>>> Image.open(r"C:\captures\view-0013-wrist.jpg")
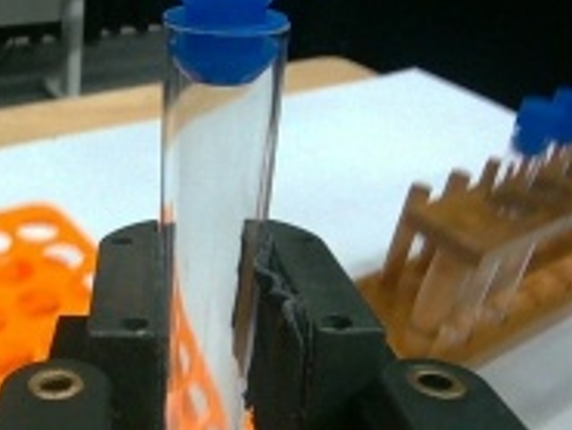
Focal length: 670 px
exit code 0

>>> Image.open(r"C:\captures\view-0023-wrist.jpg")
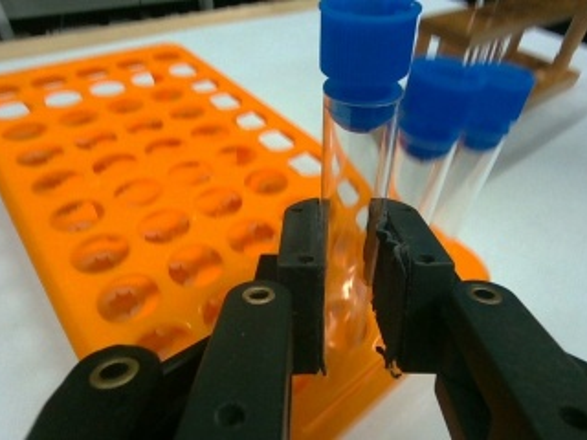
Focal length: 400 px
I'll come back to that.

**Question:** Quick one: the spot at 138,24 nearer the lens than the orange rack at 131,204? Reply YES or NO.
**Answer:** NO

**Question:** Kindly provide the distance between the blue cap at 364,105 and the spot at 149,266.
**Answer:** That's roughly 9.6 cm.

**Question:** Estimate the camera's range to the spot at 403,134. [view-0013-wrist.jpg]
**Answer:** That's 57.0 cm.

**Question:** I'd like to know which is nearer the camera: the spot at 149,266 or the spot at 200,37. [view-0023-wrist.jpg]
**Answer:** That's the spot at 149,266.

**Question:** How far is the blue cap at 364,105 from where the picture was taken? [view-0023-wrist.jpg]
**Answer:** It's 6.3 cm away.

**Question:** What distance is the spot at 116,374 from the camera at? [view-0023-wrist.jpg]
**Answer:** The depth is 6.2 cm.

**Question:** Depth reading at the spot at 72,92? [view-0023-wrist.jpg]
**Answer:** Close to 21.4 cm.

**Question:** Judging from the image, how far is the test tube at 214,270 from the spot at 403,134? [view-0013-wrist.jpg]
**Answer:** Looks like 50.9 cm.

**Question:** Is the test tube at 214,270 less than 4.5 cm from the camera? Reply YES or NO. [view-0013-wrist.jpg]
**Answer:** NO

